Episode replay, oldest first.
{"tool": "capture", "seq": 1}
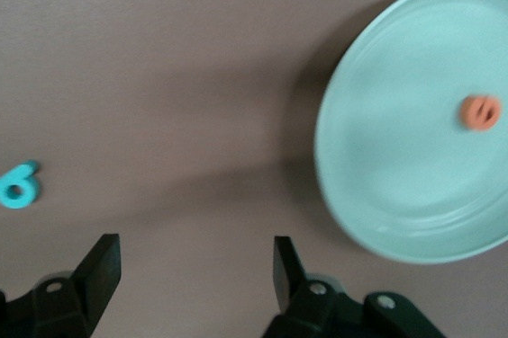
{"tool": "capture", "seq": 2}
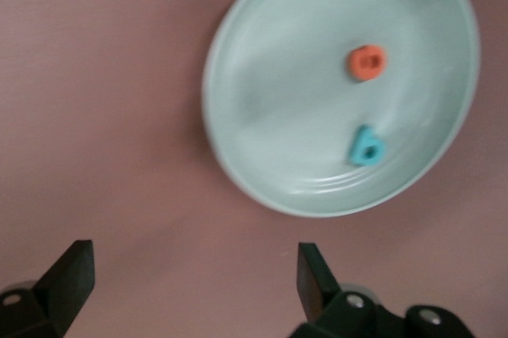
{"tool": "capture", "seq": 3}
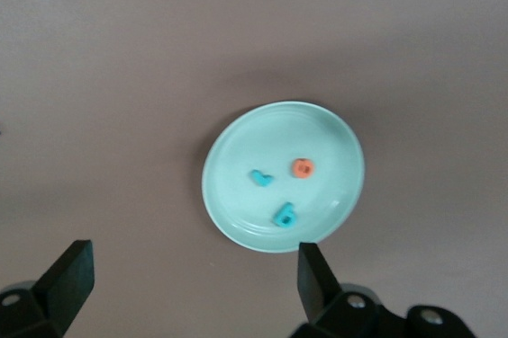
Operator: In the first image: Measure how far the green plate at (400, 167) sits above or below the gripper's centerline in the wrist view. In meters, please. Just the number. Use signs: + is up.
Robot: 0.017
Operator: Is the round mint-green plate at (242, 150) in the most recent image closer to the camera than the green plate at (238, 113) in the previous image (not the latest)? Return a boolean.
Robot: False
